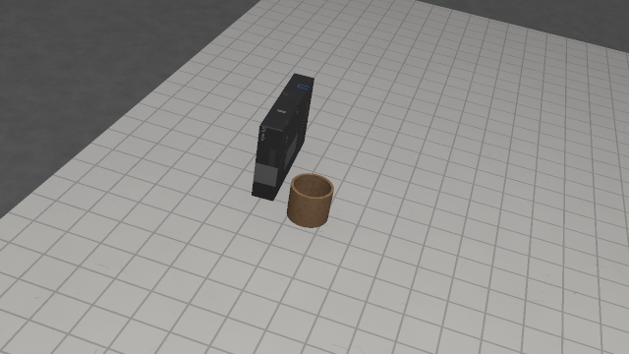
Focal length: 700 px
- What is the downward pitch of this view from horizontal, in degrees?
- ~34°
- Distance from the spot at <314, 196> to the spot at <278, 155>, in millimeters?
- ~46 mm
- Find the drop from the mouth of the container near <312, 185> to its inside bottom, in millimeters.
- ~25 mm
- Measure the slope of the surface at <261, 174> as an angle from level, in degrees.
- ~90°
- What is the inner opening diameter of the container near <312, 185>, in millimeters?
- ~28 mm
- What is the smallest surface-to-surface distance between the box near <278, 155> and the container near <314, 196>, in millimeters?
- ~13 mm
